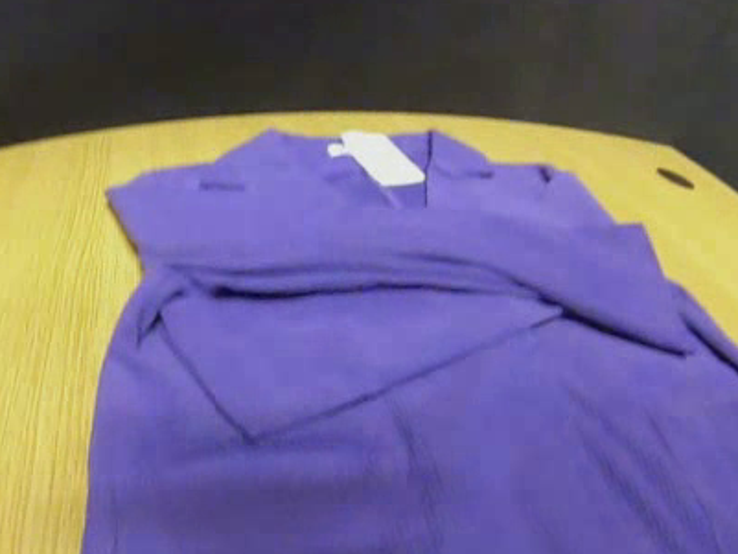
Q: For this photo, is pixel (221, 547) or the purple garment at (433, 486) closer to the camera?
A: Pixel (221, 547).
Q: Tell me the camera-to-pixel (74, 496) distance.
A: 8.7 in.
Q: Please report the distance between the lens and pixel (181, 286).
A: 13.9 in.
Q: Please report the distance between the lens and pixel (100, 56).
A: 22.6 in.
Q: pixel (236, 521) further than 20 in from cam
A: No.
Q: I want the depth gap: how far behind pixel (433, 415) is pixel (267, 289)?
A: 2.7 in.
